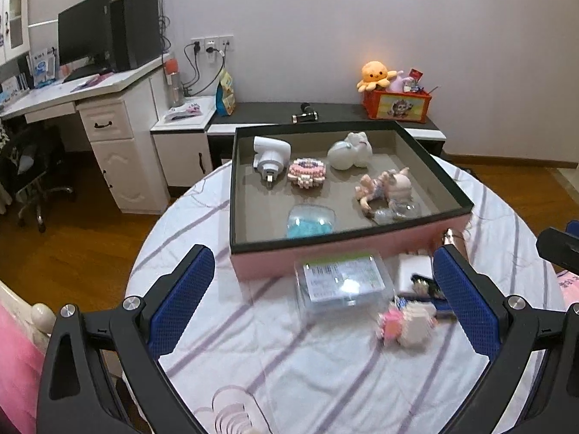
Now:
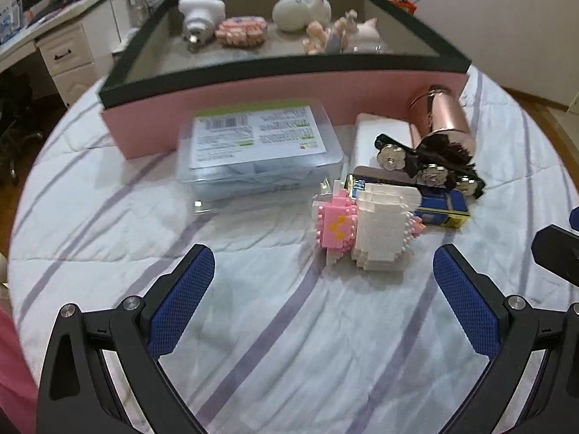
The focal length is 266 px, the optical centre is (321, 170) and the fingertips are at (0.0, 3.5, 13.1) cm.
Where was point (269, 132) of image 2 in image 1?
[352, 277]
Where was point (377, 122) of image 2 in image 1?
[411, 259]
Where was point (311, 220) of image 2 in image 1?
[376, 323]
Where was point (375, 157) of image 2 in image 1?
[410, 286]
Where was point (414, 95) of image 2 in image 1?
[434, 236]
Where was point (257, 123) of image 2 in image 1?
[343, 270]
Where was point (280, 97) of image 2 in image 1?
[353, 250]
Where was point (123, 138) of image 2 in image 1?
[243, 271]
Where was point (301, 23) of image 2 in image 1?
[350, 164]
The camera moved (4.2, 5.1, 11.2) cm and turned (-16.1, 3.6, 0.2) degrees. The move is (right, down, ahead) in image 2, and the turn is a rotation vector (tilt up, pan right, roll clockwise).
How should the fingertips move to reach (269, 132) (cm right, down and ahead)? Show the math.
In image 1: (352, 277)
Lens distortion: small
Without the rotation = (352, 277) rotated by (16.1, -3.6, -0.2) degrees = (334, 197)
Parallax in x = 334 - 269 = 65 px
Pixels from centre = 334 - 321 = 13 px
Depth = (focal length * move right - pixels from centre * move ahead) / parallax = (266 * 4.2 - 13 * 11.2) / 65 = (1117.2 - 145.6) / 65 = 971.6 / 65 = 14.9 cm
Right of the camera = (x - centre x) * depth / focal length = (269 - 321) * 14.9 / 266 = -2.9 cm
Down from the camera = (y - centre y) * depth / focal length = (132 - 170) * 14.9 / 266 = -2.1 cm
Offset = (right, down, depth) - fingertips = (-2.9, -2.1, 14.9) - (0.0, 3.5, 13.1) = (-2.9, -5.6, 1.8) cm
Between the fingers? no
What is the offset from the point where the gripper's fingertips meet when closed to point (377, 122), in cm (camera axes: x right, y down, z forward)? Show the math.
In image 1: (411, 259)
Lens distortion: too large to triangulate
Depth ~ 17.6 cm
Right of the camera ~ 3.8 cm
Down from the camera ~ -3.3 cm
Offset = (right, down, depth) - fingertips = (3.8, -3.3, 17.6) - (0.0, 3.5, 13.1) = (3.8, -6.8, 4.5) cm
Between the fingers? no
